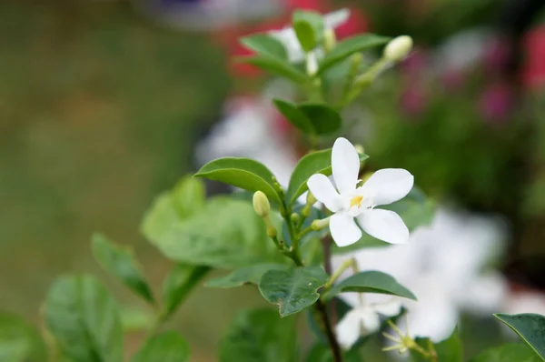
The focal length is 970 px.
From one end to the other, the white petal @ 345,165 is roughly 18 mm.
To fit around the glossy green leaf @ 220,236, the fingers should spread 29 mm.
The white petal @ 345,165 is approximately 9 mm in width.
Straight-line distance, the out-of-focus leaf @ 121,265 to the glossy green leaf @ 220,236: 45 mm.
